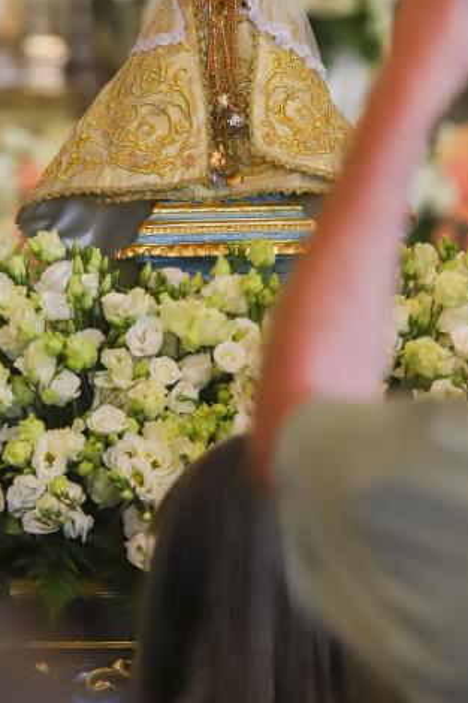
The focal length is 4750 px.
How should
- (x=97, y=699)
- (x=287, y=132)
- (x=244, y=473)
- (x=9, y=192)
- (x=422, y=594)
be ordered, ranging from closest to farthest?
(x=422, y=594) < (x=244, y=473) < (x=97, y=699) < (x=287, y=132) < (x=9, y=192)

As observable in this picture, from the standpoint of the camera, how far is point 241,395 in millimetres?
5411

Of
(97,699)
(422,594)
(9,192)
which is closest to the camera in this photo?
(422,594)

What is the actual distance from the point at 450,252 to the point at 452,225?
20.9 feet

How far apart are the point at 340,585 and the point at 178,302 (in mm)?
2890

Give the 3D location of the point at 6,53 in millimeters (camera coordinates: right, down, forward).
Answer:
(-608, -798, 12723)

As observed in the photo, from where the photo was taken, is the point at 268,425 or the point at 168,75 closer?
the point at 268,425

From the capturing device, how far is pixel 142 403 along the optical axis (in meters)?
5.28

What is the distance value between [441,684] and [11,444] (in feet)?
9.06

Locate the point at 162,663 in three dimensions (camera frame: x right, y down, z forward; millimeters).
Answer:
(-59, 258, 3925)

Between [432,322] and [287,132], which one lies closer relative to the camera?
[432,322]

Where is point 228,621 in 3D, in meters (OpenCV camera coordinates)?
(0.00, 0.22, 3.84)

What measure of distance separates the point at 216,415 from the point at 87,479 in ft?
0.56

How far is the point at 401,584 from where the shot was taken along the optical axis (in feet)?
8.20

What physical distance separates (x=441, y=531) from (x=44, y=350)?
291 centimetres

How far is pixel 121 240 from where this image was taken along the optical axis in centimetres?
704

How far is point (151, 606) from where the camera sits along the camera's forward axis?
387cm

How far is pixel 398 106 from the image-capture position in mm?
2617

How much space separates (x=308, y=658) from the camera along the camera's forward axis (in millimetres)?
3849

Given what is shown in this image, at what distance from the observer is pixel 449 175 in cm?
1214

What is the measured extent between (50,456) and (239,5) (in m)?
2.22

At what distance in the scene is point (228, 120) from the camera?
23.3ft
